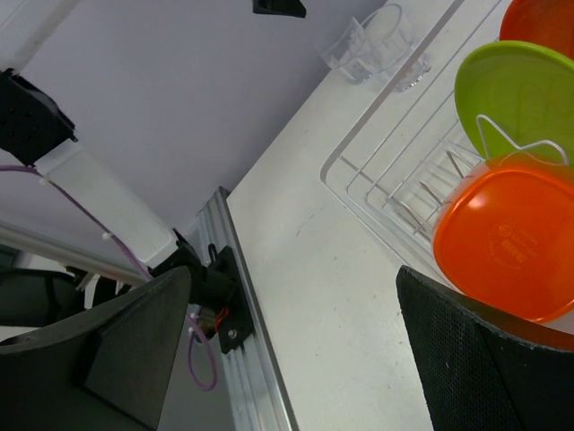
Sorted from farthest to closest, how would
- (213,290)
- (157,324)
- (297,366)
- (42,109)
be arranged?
1. (213,290)
2. (297,366)
3. (42,109)
4. (157,324)

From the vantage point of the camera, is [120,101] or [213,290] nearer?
[213,290]

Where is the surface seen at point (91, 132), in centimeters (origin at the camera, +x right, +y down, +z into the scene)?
(-38.2, -16.7, 66.0)

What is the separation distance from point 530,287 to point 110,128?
2.319ft

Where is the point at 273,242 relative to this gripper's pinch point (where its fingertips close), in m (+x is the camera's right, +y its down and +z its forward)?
(-0.034, 0.018, 0.440)

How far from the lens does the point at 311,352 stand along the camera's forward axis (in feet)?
1.427

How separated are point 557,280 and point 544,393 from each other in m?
0.167

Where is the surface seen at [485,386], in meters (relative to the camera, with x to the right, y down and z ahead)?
(0.044, 0.038, 0.080)

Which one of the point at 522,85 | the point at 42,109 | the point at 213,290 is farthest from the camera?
the point at 213,290

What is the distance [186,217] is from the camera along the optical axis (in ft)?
2.756

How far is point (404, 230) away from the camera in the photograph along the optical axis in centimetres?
39.5

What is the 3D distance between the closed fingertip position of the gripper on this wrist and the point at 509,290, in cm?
14.2

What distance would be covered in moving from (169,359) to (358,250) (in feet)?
1.145

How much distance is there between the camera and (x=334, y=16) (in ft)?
2.205

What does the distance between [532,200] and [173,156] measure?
679 millimetres

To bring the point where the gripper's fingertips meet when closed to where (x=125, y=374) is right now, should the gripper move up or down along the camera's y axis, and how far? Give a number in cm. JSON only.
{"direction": "down", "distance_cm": 2.3}

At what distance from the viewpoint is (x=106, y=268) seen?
81.6cm

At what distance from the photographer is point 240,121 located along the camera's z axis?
739 millimetres

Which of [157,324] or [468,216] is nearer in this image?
[157,324]

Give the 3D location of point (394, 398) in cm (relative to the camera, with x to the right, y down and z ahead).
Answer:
(9.7, 17.2, 33.9)

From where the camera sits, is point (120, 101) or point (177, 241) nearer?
point (177, 241)

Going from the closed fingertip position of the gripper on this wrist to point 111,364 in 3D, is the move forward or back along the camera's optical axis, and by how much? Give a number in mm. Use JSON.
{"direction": "back", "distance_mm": 63}

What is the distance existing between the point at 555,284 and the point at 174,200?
2.440 ft

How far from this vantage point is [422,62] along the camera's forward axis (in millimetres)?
504

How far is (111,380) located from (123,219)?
41.1 cm

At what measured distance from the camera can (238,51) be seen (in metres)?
0.656

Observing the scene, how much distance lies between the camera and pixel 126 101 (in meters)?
0.648
